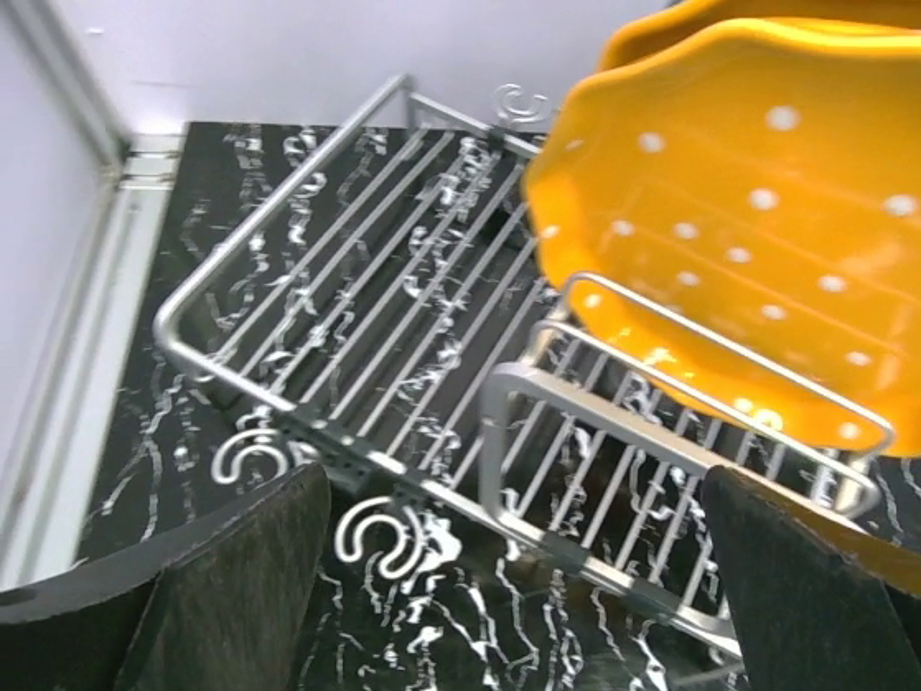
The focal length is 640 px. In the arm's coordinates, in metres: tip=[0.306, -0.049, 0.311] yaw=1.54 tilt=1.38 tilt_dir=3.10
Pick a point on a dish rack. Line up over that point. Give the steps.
Dish rack: at (412, 353)
Where the gripper would land: (479, 660)
Gap right in the picture: about -0.065 m
Gap up in the picture: about 0.226 m
Picture right, in the arm's axes = (cos(yaw), sin(yaw)) = (cos(1.54), sin(1.54)) = (0.031, 1.000)
Picture up, in the arm's axes = (-sin(yaw), cos(yaw)) = (-1.000, 0.031)
Move = gap right * picture right + gap up * picture up = -0.065 * (0.031, 1.000) + 0.226 * (-1.000, 0.031) = (-0.228, -0.058) m
New position = tip + move = (0.306, -0.049) + (-0.228, -0.058) = (0.078, -0.107) m
Distance to move = sqrt((-0.228)^2 + (-0.058)^2) = 0.235 m
Lined up already (within 0.02 m)? 0.235 >= 0.02, so no
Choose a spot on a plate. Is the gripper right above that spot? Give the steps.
Plate: at (832, 198)
Where the gripper would land: (479, 660)
Gap right in the picture: about 0.092 m
Gap up in the picture: about 0.093 m
Picture right, in the arm's axes = (cos(yaw), sin(yaw)) = (cos(1.54), sin(1.54)) = (0.031, 1.000)
Picture up, in the arm's axes = (-sin(yaw), cos(yaw)) = (-1.000, 0.031)
Move = gap right * picture right + gap up * picture up = 0.092 * (0.031, 1.000) + 0.093 * (-1.000, 0.031) = (-0.090, 0.095) m
New position = tip + move = (0.306, -0.049) + (-0.090, 0.095) = (0.216, 0.046) m
Distance to move = sqrt((-0.090)^2 + 0.095^2) = 0.131 m
Lined up (within 0.02 m)? 0.131 >= 0.02, so no
